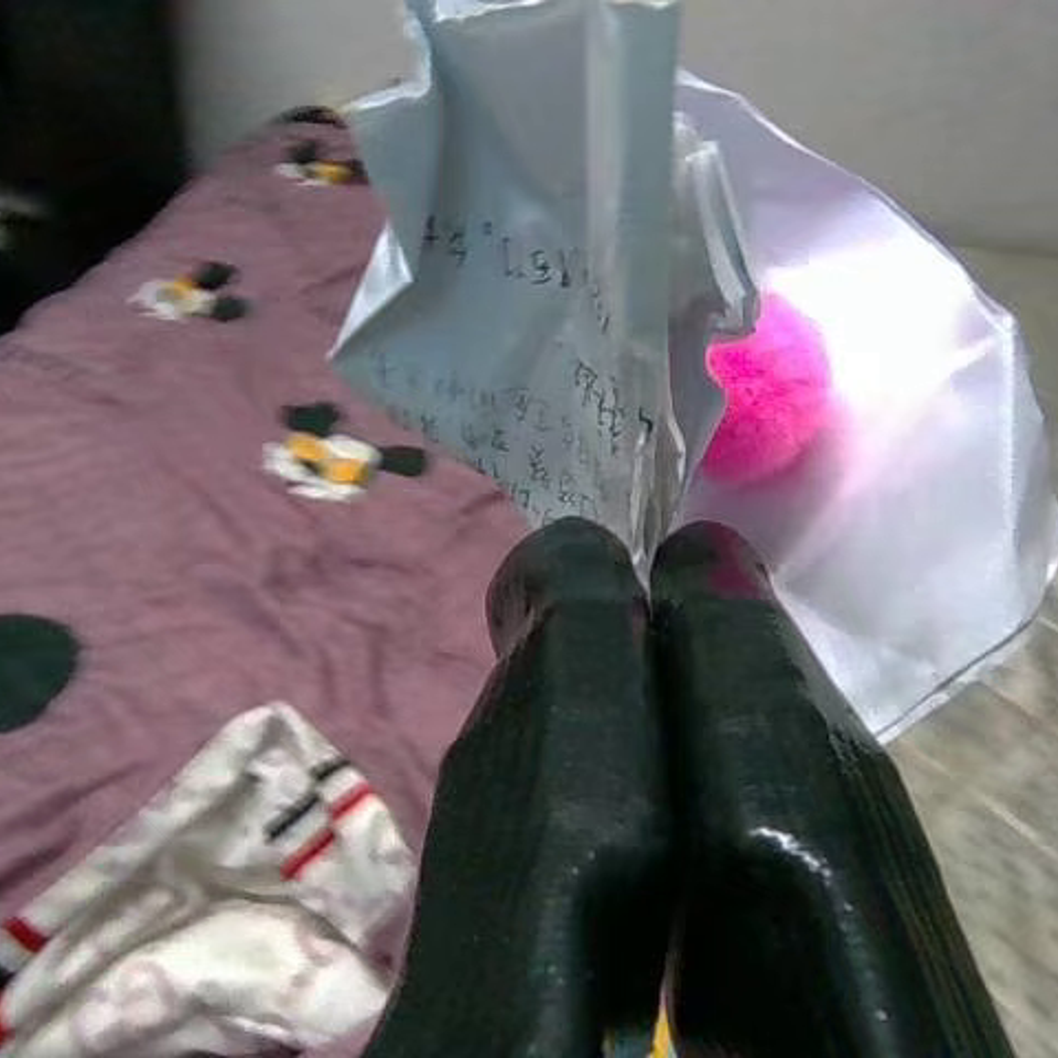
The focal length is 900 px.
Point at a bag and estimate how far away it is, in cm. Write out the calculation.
Pixel: (565, 258)
Opposite edges: (381, 93), (1041, 595)
Apparent size = √((1041 - 381)² + (595 - 93)²) = 829 px
True size ≈ 10.5 cm
Distance = focal length × true size / apparent size = 900 × 10.5 / 829 = 11.4 cm
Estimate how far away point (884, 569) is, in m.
0.12
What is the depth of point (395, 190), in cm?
12.7
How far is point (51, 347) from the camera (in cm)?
82.9
